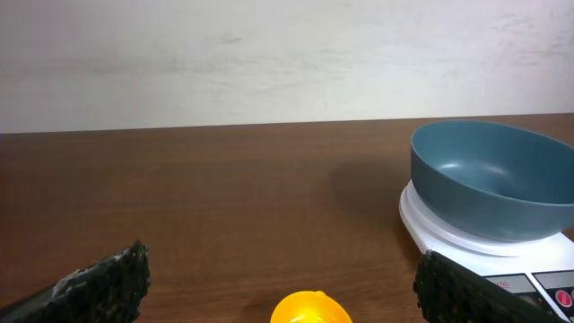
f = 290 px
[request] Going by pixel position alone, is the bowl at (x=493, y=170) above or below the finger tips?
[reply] above
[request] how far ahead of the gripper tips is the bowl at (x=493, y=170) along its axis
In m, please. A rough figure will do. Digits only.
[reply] 0.25
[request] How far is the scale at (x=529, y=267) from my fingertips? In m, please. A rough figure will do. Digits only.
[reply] 0.29
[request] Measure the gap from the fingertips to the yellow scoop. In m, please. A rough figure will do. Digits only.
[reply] 0.16
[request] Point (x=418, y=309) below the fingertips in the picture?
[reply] yes
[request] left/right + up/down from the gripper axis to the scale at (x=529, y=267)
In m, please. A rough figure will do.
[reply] 0.23 right, 0.14 down
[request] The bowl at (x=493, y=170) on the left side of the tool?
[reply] no
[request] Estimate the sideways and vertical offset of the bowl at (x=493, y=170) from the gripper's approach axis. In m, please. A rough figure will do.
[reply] 0.26 right, 0.09 down
